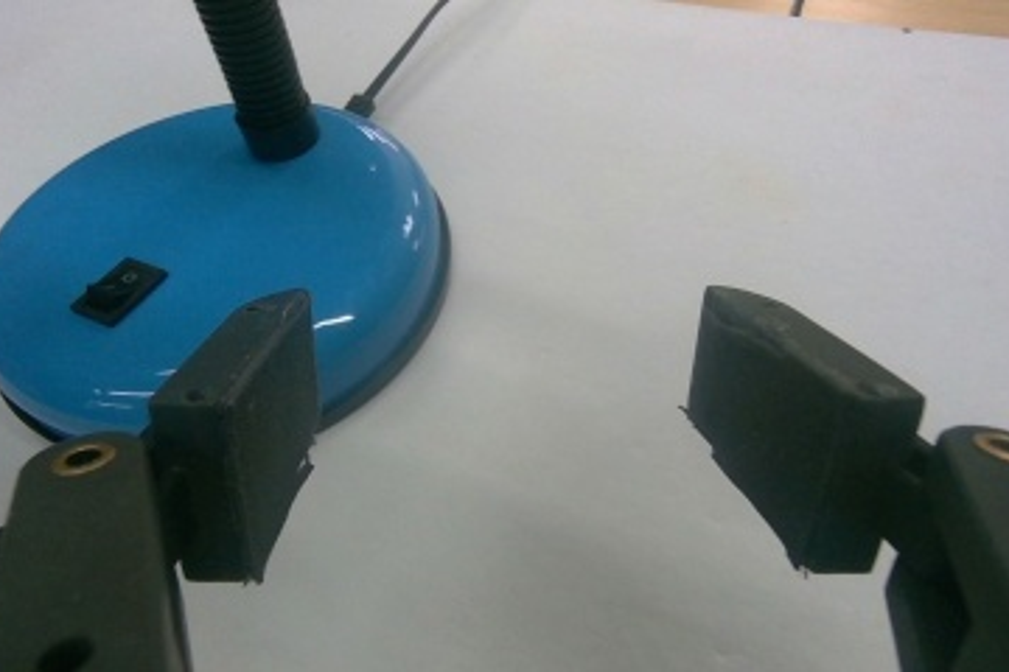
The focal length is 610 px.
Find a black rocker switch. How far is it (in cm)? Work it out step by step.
Position in the image: (113, 295)
Opposite edges: (88, 317), (149, 263)
Apparent size = sqrt((149 - 88)^2 + (317 - 263)^2) = 81 px
Physical size: about 2.1 cm
Depth = focal length * physical size / apparent size = 610 * 2.1 / 81 = 15.8 cm
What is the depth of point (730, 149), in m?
0.229
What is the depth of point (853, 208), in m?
0.205
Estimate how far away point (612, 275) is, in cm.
19.1
